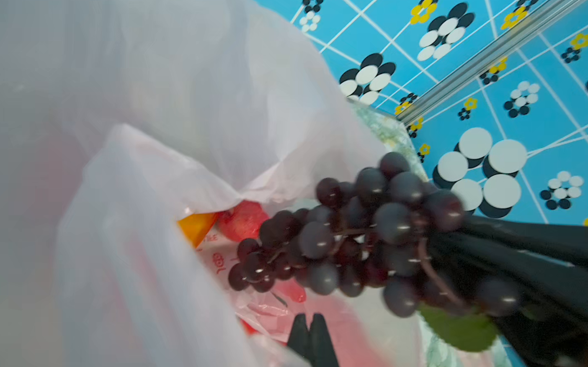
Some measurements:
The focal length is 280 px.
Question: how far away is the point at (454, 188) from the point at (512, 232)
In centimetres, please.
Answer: 71 cm

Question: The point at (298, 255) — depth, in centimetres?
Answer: 16 cm

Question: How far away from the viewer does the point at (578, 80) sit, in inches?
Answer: 22 in

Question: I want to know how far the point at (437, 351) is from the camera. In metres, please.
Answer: 0.48 m

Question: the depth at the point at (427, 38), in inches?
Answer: 23 in

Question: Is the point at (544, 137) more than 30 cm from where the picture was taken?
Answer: yes

